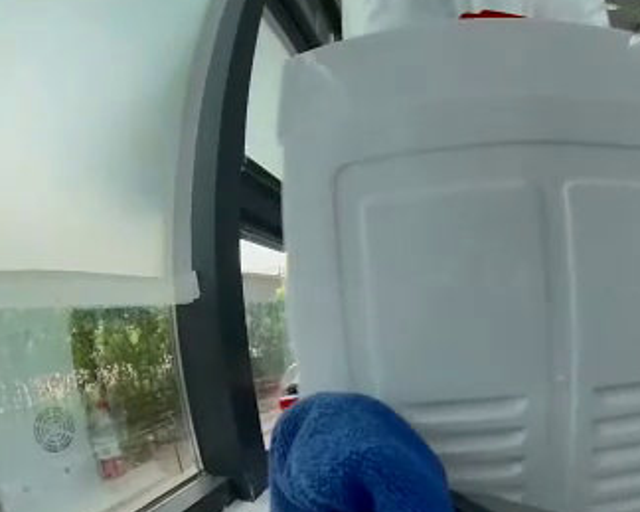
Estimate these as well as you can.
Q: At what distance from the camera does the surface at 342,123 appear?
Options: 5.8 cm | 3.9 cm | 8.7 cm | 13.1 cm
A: 13.1 cm
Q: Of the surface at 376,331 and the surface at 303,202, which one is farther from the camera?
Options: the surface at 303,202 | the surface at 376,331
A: the surface at 303,202
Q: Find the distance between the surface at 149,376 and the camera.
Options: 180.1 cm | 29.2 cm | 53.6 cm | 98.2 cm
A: 53.6 cm
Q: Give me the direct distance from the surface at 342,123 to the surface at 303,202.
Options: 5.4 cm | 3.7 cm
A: 3.7 cm
